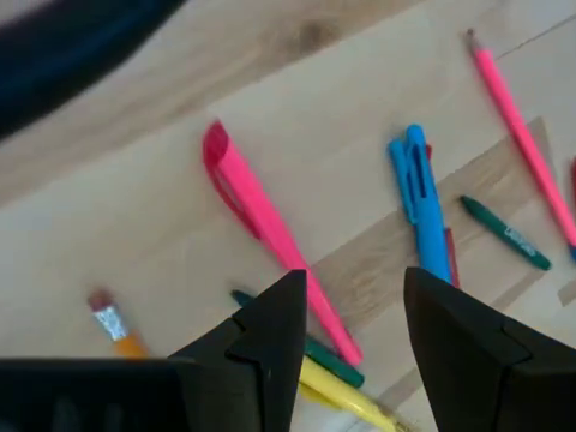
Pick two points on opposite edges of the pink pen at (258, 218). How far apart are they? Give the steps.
Real size: about 13.7 cm
Edge pixels: (205, 136), (355, 366)
Size in the image = sqrt((355 - 205)^2 + (366 - 136)^2) = 275 px
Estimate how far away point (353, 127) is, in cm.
18.9
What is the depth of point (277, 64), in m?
0.171
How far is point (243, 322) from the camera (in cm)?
7.2
